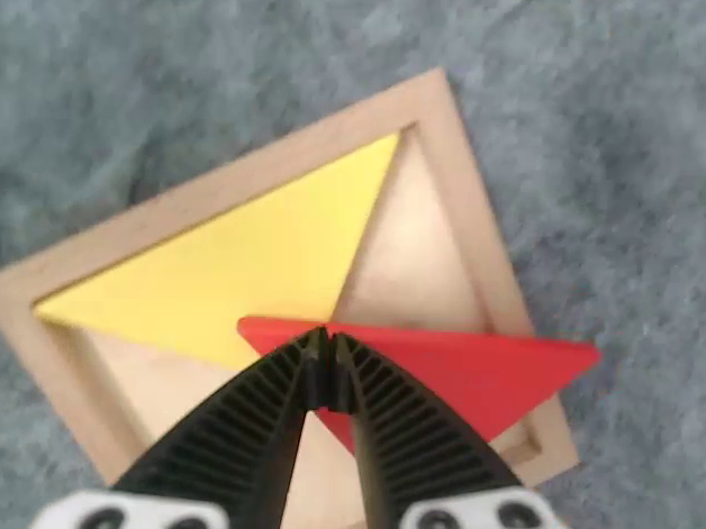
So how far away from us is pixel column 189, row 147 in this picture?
Depth: 5.2 in.
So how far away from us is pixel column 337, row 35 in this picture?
Depth: 5.1 in.
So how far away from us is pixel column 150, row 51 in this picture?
Depth: 4.9 in.
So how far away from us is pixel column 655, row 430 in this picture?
Depth: 6.7 in.
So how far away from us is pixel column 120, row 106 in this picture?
Depth: 5.0 in.
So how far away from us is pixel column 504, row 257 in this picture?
Depth: 5.6 in.
